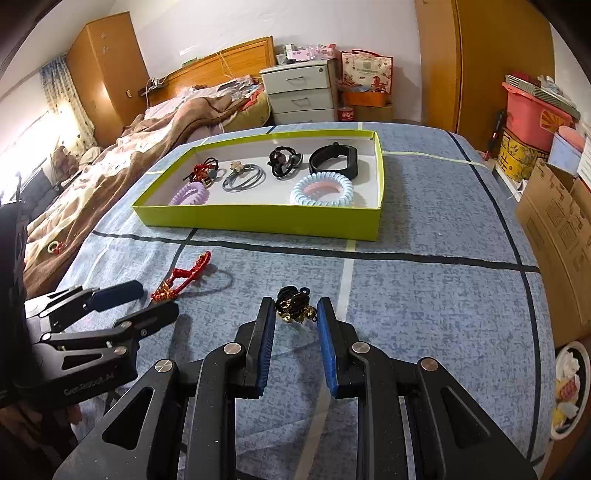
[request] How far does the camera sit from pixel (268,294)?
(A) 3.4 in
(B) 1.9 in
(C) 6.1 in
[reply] C
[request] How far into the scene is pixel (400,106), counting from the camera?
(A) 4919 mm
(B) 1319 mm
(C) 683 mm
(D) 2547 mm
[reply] B
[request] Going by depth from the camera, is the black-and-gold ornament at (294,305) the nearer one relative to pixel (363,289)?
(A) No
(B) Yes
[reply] B
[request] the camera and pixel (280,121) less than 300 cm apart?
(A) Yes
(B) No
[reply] A
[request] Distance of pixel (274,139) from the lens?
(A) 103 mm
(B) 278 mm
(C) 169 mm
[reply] B
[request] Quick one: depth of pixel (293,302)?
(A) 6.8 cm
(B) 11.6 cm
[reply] B
